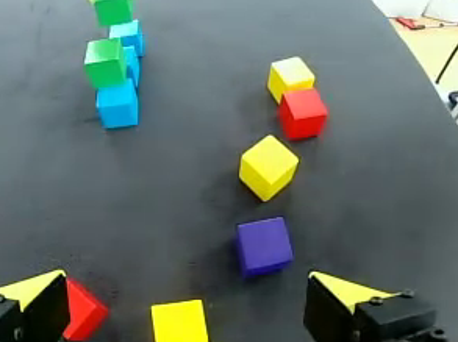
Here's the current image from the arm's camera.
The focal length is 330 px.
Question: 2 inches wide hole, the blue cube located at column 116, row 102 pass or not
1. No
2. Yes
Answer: 2. Yes

